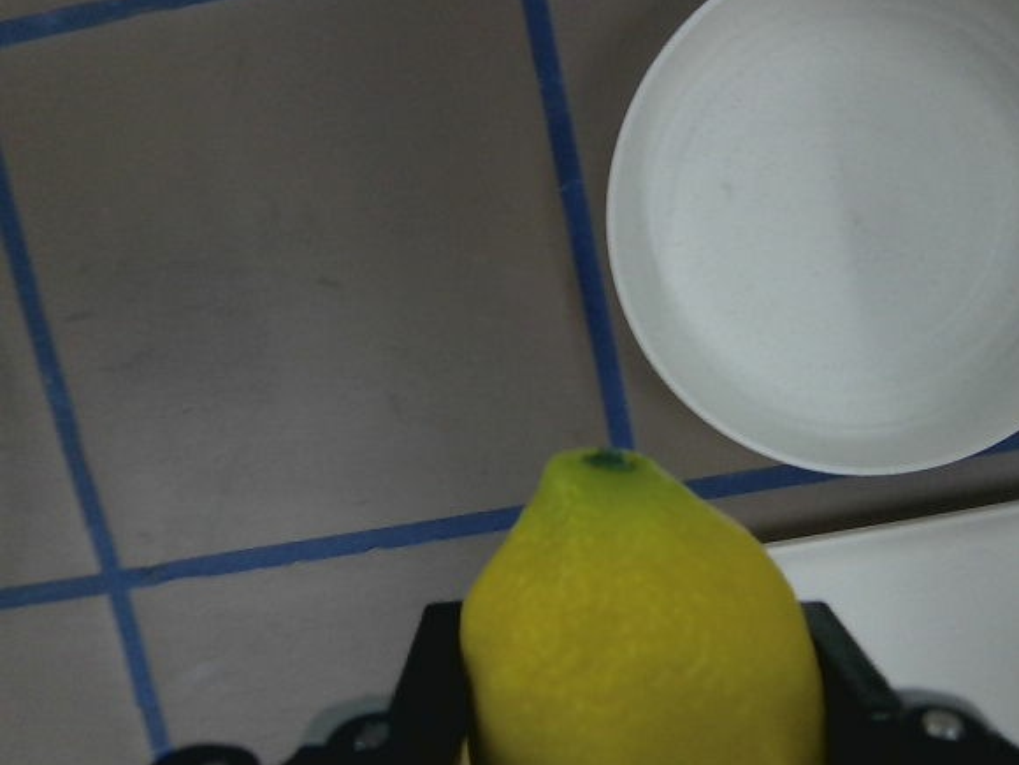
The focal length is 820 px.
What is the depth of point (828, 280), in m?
0.328
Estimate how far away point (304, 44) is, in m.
0.328
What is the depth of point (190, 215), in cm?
34.1
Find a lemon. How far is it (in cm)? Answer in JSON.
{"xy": [635, 633], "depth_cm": 12.4}
